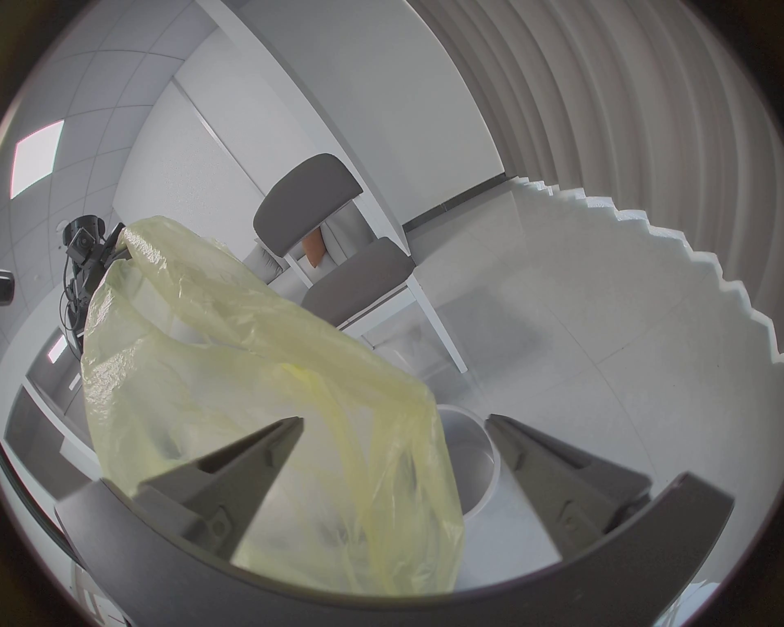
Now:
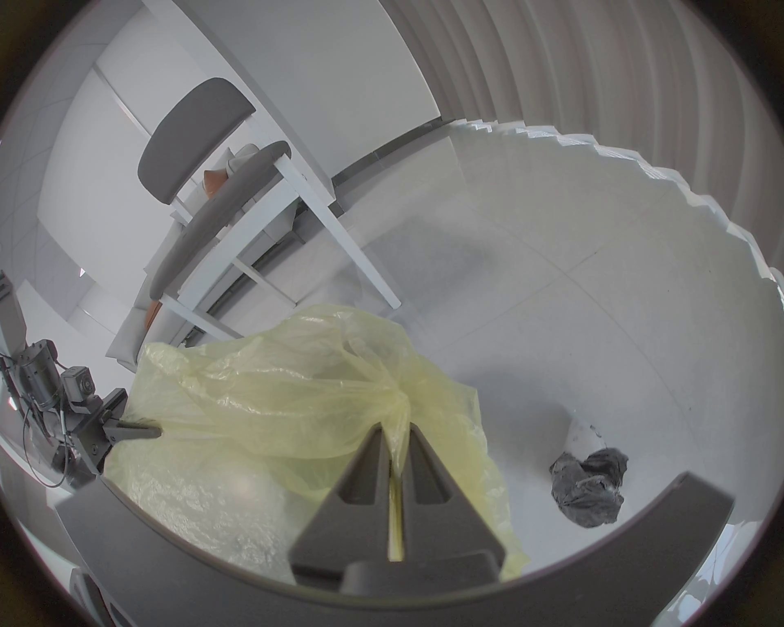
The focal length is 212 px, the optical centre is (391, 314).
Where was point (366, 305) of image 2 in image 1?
[438, 363]
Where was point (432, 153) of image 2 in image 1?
[497, 215]
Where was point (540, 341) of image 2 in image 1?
[565, 416]
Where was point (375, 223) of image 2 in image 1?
[446, 285]
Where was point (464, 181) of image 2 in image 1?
[526, 257]
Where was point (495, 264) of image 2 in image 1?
[543, 348]
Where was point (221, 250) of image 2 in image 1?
[354, 330]
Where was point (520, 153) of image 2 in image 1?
[577, 230]
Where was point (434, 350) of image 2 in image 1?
[489, 411]
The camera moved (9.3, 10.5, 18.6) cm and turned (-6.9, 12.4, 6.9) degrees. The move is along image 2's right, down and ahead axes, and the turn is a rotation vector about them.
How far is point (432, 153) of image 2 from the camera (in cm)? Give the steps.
Match in image 1: (497, 215)
Lens distortion: too large to triangulate
Estimated depth ≈ 111.0 cm
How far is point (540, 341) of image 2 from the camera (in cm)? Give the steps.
Match in image 1: (565, 416)
Lens distortion: too large to triangulate
Estimated depth ≈ 34.1 cm
